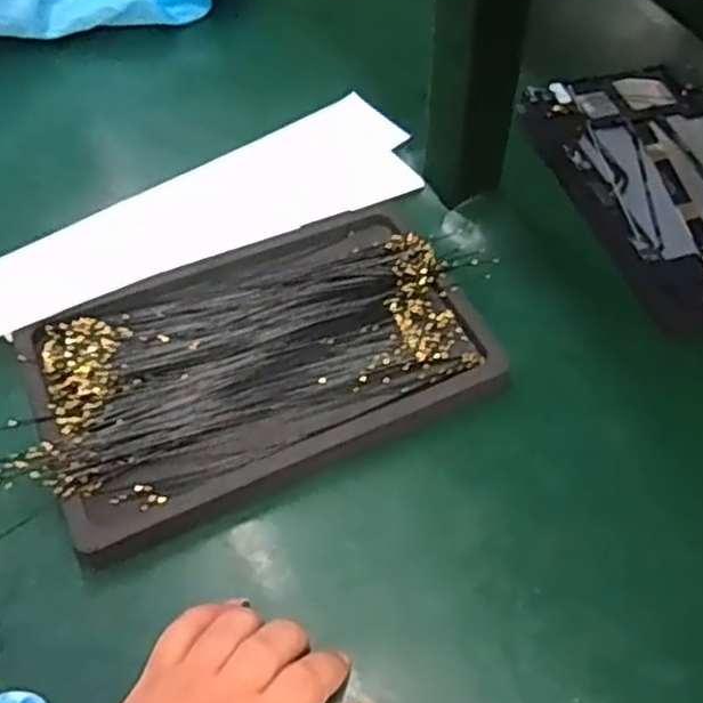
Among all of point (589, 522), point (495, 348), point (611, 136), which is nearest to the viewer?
point (589, 522)

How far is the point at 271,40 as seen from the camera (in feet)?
2.304

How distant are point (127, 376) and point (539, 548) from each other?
242mm

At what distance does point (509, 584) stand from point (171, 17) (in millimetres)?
541

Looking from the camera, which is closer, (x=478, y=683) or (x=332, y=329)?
(x=478, y=683)

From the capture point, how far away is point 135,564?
405mm

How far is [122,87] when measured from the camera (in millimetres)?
675

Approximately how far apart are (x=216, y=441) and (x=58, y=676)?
0.129 meters

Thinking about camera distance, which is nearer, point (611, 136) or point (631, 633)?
point (631, 633)

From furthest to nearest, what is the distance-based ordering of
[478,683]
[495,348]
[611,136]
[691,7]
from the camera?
[691,7]
[611,136]
[495,348]
[478,683]

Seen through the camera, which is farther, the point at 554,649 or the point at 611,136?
the point at 611,136

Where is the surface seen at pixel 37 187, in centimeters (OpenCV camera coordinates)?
(-25.6, -13.5, 65.8)

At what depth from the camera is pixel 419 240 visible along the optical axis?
1.636ft

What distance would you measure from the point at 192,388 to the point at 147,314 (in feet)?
0.195

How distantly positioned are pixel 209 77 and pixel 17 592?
18.01 inches

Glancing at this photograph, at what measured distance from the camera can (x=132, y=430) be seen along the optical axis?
431 mm

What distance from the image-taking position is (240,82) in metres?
0.684

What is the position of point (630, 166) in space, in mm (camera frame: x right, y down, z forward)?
(203, -135, 552)

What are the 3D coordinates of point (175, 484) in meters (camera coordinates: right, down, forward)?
(-0.090, 0.068, 0.416)

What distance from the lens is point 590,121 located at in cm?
57.9

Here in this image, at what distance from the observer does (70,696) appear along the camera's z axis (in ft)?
1.186

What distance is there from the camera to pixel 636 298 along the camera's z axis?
1.602 ft
